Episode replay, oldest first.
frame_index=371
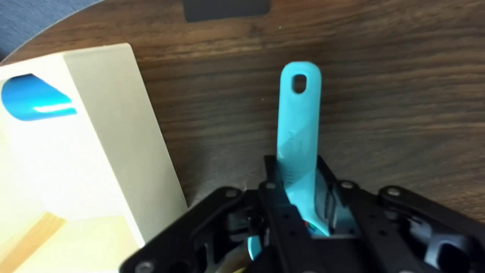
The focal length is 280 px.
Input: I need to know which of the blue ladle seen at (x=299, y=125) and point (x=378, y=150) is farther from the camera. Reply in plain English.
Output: Point (x=378, y=150) is the more distant one.
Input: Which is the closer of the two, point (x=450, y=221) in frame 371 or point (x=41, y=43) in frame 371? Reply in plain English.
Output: Point (x=450, y=221) in frame 371 is nearer the lens.
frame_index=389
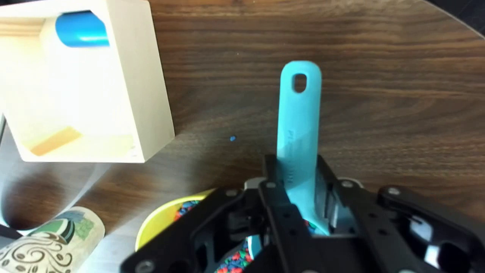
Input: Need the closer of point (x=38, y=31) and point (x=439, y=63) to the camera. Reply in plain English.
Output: It looks like point (x=439, y=63) is nearer.
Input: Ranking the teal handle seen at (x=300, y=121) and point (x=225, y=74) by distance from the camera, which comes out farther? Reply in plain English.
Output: Point (x=225, y=74).
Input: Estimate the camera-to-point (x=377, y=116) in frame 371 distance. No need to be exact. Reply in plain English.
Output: Its depth is about 0.18 m.
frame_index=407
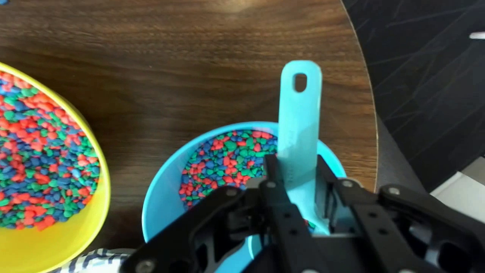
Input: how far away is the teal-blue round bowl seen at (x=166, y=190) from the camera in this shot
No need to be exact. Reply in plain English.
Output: It's 0.25 m away.
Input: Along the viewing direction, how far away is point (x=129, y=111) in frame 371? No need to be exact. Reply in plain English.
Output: Roughly 0.17 m from the viewpoint.
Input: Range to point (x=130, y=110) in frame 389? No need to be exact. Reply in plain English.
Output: It's 0.22 m away.
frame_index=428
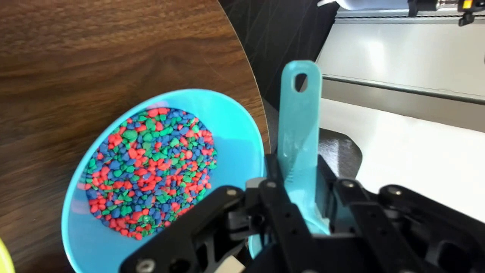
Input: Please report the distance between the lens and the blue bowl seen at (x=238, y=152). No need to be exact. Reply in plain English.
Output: 0.28 m, roughly.
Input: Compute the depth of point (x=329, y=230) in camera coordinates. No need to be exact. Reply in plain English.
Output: It's roughly 0.13 m from the lens.
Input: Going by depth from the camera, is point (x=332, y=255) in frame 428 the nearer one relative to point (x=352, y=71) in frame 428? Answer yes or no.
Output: yes
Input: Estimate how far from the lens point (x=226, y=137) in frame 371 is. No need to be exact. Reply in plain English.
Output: About 0.20 m from the camera.
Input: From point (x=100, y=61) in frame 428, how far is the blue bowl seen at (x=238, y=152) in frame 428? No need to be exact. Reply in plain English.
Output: approx 0.14 m
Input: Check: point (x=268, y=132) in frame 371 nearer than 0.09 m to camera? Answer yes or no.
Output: no
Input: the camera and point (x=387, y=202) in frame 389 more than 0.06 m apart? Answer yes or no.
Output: yes
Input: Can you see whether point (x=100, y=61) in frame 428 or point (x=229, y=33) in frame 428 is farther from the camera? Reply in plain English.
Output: I think point (x=229, y=33) in frame 428.
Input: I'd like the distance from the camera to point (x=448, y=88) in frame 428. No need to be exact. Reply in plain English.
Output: It's roughly 1.46 m from the lens.
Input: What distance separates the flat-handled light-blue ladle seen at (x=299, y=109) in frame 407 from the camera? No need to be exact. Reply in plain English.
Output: Estimated at 0.15 m.
